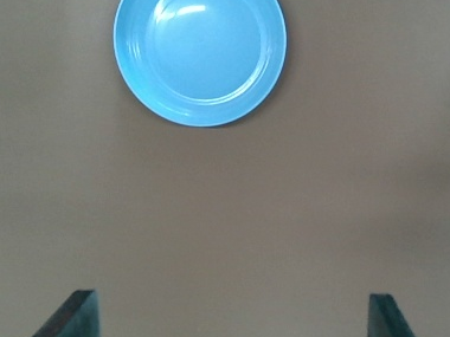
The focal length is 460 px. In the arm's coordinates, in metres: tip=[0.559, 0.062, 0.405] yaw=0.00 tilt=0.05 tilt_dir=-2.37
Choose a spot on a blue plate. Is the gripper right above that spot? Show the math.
Blue plate: at (200, 28)
Where the gripper would land: (267, 137)
Error right in the image ≈ -0.077 m
Error up in the image ≈ 0.132 m
Image right, in the arm's axes = (cos(yaw), sin(yaw)) = (cos(0.00), sin(0.00)) = (1.000, 0.000)
Image up, in the arm's axes = (-sin(yaw), cos(yaw)) = (0.000, 1.000)
Move = error right · image right + error up · image up = -0.077 · (1.000, 0.000) + 0.132 · (0.000, 1.000) = (-0.077, 0.132) m
New position = tip + move = (0.559, 0.062) + (-0.077, 0.132) = (0.482, 0.194) m
Length of the move = √((-0.077)² + 0.132²) = 0.153 m
Lined up (within 0.02 m)? 0.153 ≥ 0.02, so no
